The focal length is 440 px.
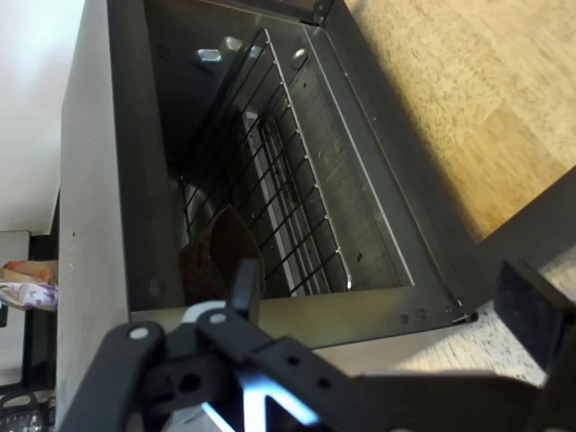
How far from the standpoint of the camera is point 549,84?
0.807ft

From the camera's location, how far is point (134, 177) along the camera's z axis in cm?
21.5

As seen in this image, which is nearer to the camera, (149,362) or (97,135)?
(149,362)

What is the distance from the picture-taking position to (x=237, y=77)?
0.403 meters

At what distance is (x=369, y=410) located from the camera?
7.4cm

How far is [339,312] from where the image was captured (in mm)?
221

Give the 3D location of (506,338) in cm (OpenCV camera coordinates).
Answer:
(12.9, 7.3, 25.8)

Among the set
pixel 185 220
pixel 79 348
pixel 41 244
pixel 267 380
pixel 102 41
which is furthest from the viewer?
pixel 41 244

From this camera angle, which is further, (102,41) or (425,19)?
(425,19)

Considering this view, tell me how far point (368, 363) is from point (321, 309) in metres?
0.076

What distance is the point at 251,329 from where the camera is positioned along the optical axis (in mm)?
109

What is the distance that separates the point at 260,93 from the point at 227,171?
9.1 cm

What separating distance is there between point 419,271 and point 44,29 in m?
1.657

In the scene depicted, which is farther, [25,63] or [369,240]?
[25,63]

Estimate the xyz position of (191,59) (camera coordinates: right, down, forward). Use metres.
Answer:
(-0.083, -0.135, 0.380)

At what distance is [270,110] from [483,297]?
235 millimetres

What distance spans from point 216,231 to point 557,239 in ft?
0.715

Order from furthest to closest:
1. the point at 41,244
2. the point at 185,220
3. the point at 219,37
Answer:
the point at 41,244, the point at 185,220, the point at 219,37

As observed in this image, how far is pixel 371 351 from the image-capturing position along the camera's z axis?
0.789 ft

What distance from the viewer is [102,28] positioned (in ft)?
0.930

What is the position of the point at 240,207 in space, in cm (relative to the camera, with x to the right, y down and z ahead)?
(-4.2, -0.7, 39.5)

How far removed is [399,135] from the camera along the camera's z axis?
310 mm

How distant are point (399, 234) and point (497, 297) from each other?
4.67 inches
